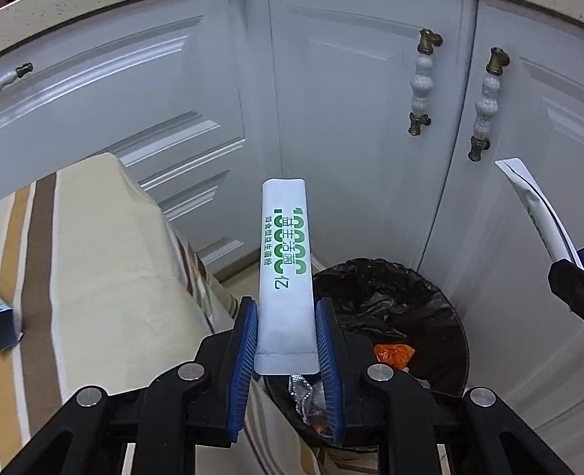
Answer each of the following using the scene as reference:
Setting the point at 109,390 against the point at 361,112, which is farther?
the point at 361,112

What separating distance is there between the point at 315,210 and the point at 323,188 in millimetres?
73

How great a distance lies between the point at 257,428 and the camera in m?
0.192

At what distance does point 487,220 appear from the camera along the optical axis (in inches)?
13.43

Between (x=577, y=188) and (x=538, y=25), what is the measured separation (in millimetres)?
152

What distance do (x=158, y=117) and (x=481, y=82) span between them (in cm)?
47.8

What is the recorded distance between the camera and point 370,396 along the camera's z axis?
7.4cm

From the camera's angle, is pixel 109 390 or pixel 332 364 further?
pixel 109 390

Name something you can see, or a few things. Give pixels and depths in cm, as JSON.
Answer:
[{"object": "black-lined trash bin", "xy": [424, 299], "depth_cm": 45.4}, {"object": "striped tabletop", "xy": [80, 254], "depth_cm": 21.7}]

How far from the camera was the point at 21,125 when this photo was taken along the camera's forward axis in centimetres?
35.3

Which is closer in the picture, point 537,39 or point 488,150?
point 537,39

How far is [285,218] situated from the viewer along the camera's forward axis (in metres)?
0.145

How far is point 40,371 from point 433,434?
0.673 ft

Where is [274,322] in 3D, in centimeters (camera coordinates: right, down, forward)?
(-0.6, 3.2, 12.3)

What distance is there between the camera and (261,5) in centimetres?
45.5

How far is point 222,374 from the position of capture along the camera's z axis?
8.1 cm

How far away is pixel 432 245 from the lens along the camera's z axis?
0.436 metres

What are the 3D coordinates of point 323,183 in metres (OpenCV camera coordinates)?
(0.055, -0.092, 0.577)
